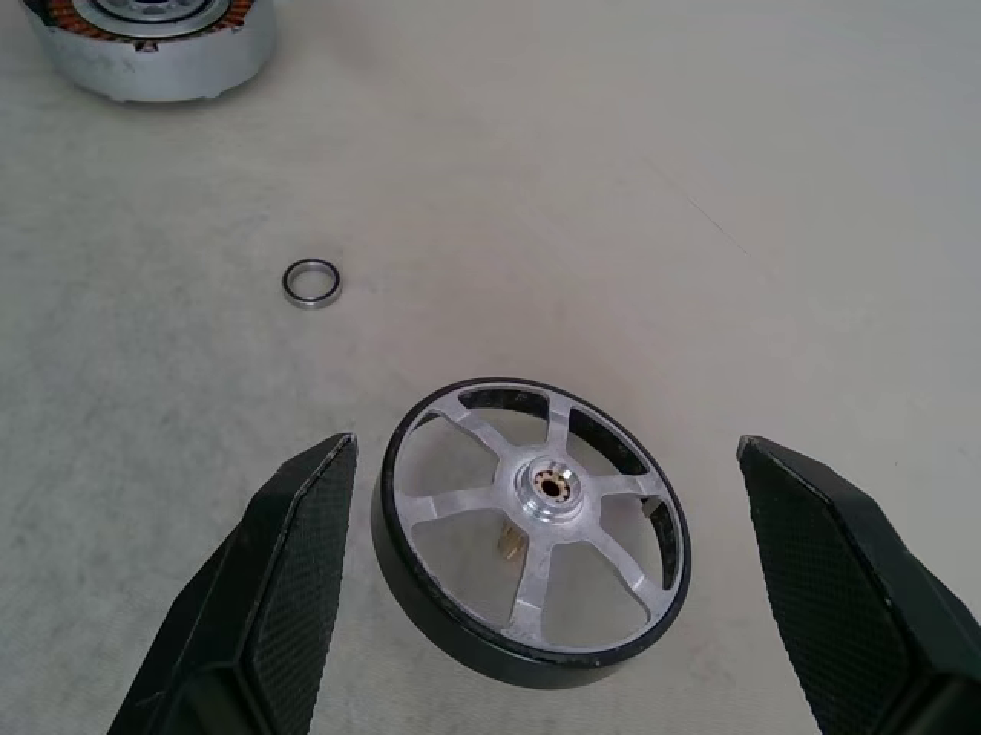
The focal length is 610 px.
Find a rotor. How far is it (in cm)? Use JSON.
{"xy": [532, 530], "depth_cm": 12.2}
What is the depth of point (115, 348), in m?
0.17
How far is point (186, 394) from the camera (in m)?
0.17
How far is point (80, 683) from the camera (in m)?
0.13
